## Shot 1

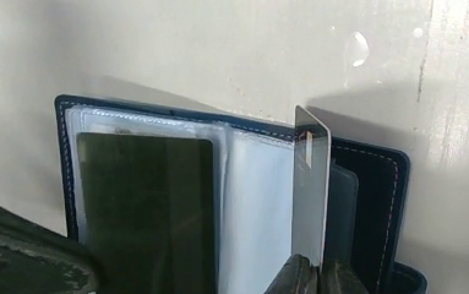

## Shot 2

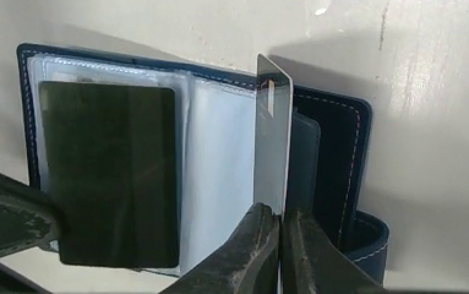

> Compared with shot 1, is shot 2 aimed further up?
no
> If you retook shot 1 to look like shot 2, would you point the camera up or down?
down
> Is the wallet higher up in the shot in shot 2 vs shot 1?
yes
